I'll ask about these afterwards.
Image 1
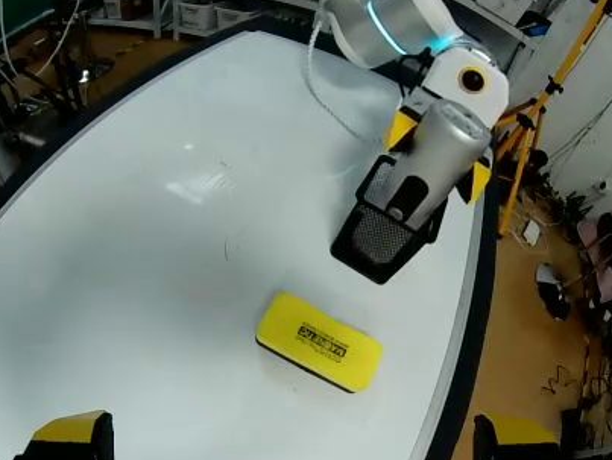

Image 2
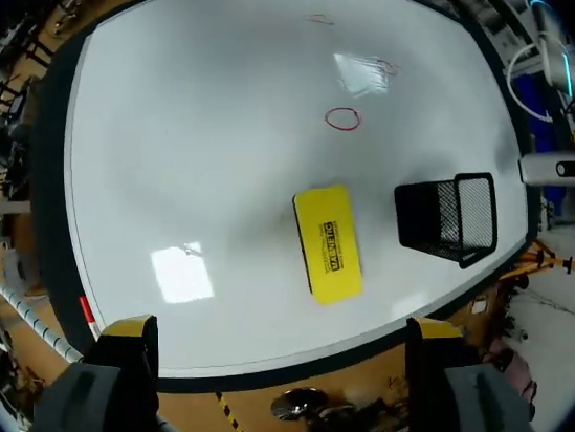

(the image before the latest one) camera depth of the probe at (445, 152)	19.8 cm
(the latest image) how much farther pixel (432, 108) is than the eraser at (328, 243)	4.4 cm
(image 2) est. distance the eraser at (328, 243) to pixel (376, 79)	22.0 cm
